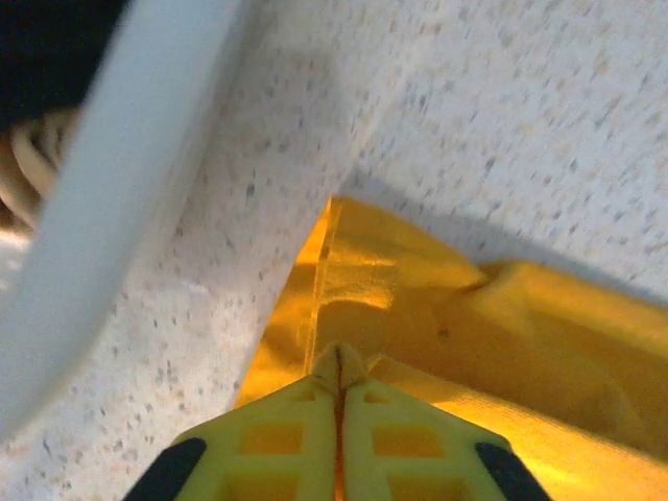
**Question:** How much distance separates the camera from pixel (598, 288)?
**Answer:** 15.1 cm.

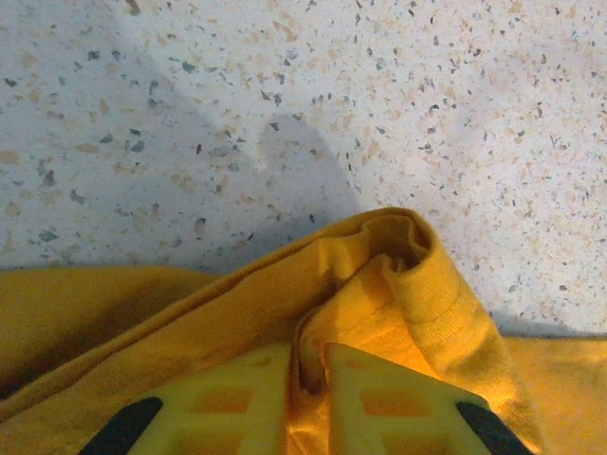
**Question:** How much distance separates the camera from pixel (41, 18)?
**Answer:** 8.3 cm.

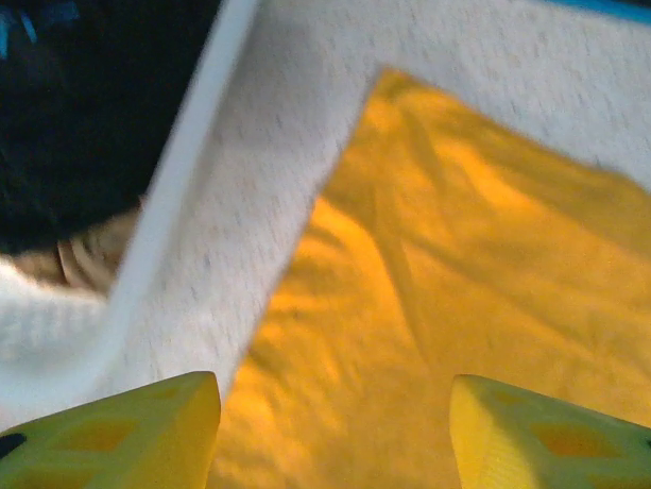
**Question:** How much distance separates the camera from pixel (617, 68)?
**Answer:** 27.8 cm.

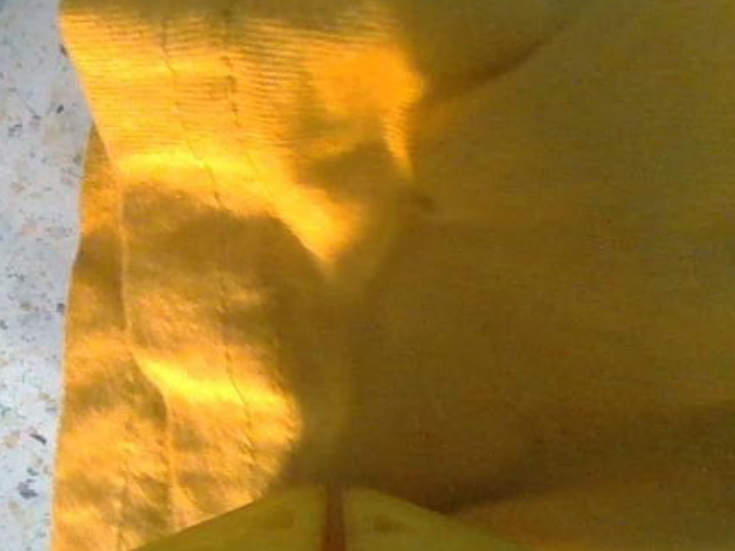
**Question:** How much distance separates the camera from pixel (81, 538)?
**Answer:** 11.1 cm.

